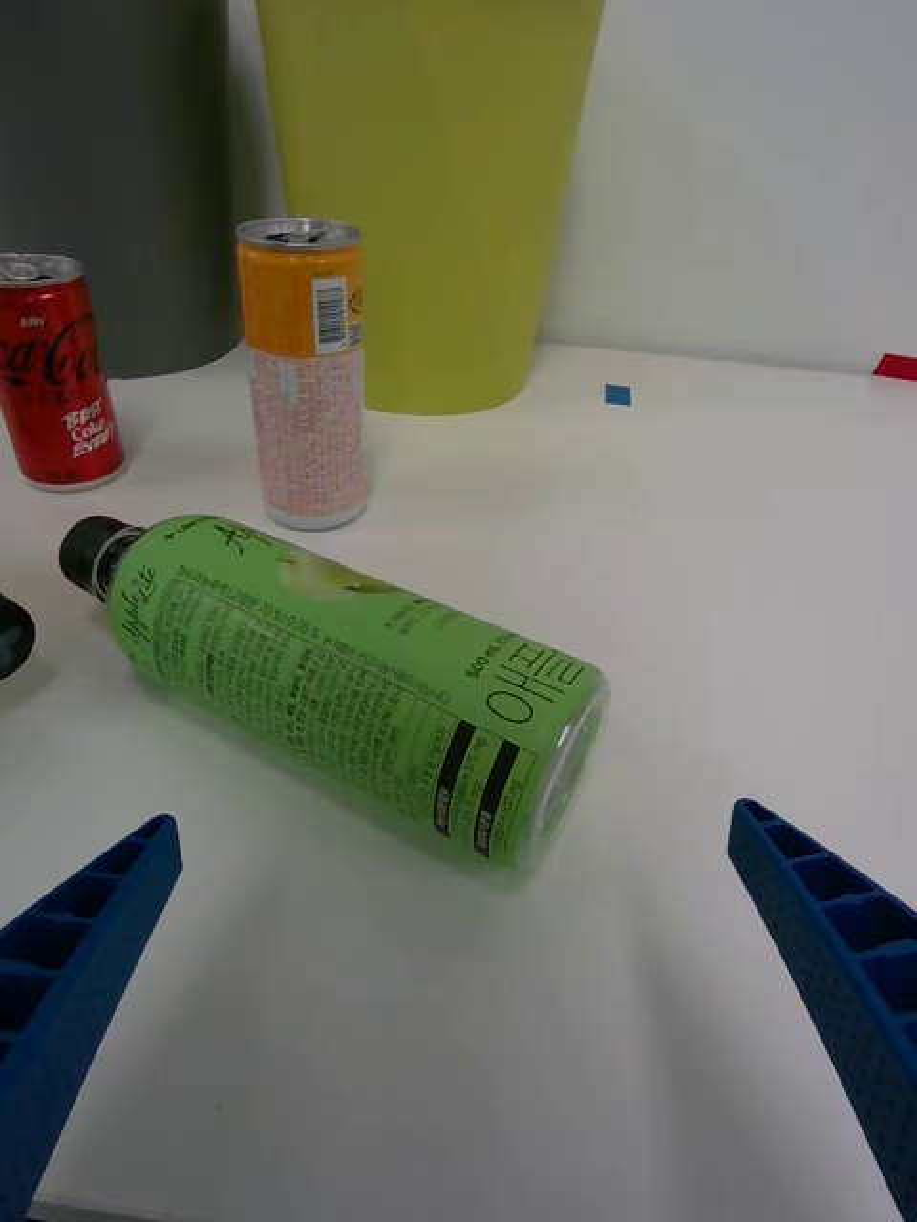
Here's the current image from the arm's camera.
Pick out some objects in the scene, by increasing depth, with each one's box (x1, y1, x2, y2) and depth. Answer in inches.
1. green bottle: [59, 516, 608, 867], 7.8 in
2. black plastic object: [59, 516, 128, 594], 10.9 in
3. orange and pink can: [237, 218, 369, 531], 11.7 in
4. red coca-cola can: [0, 254, 124, 491], 14.2 in
5. yellow-green bin: [258, 0, 604, 414], 15.2 in
6. black plastic object: [0, 0, 239, 378], 16.7 in
7. blue square: [604, 384, 632, 407], 21.6 in

